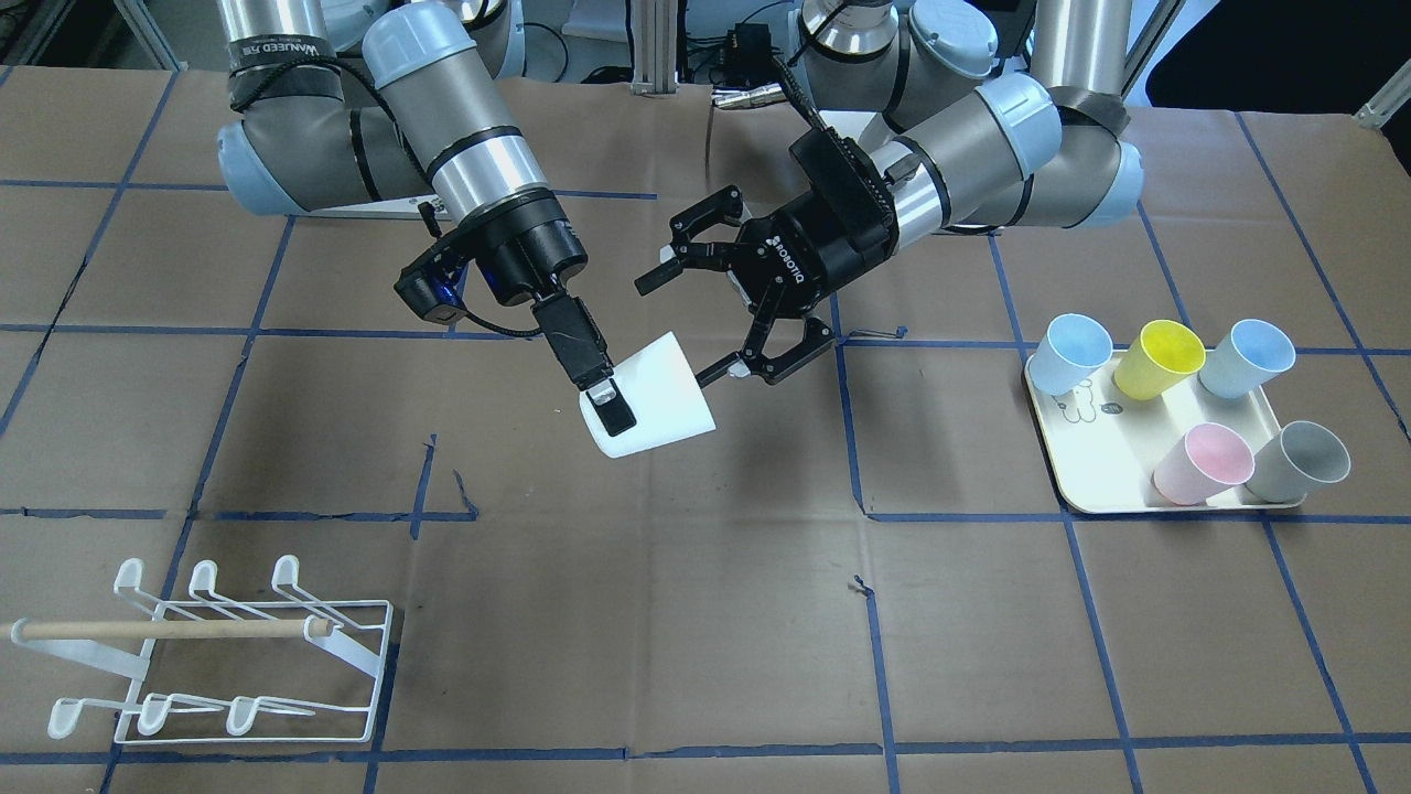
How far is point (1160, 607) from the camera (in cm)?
83.1
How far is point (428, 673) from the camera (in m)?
0.76
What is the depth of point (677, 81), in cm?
117.5
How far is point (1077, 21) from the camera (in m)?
0.63
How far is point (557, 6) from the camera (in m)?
2.36
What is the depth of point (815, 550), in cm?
84.1
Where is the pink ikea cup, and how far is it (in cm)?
(1210, 459), 87.7 cm
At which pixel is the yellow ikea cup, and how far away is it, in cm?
(1163, 353), 94.4 cm
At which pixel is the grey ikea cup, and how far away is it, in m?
(1303, 457), 0.880 m
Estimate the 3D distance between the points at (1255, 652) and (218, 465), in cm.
114.3
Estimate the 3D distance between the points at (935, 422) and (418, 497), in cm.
61.0
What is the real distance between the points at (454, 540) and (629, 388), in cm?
38.7
